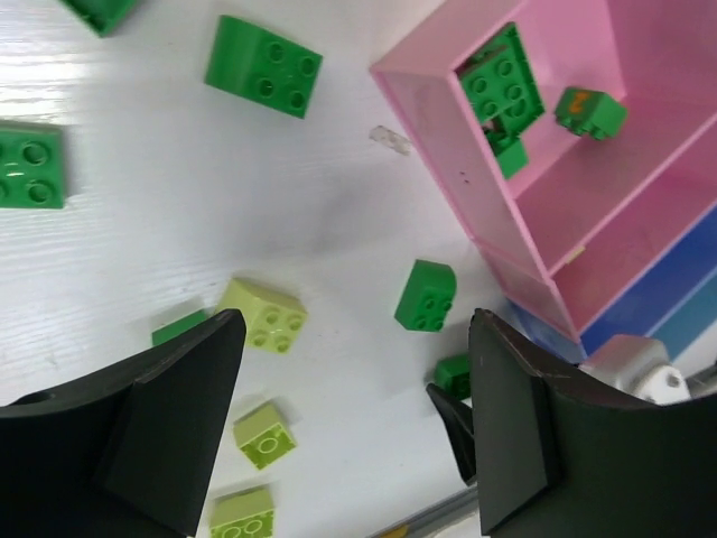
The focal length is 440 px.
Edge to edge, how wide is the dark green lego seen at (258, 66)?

approximately 30 mm

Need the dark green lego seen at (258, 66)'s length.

approximately 49 mm

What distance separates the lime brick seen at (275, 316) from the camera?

approximately 259 mm

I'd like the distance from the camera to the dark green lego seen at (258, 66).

approximately 199 mm

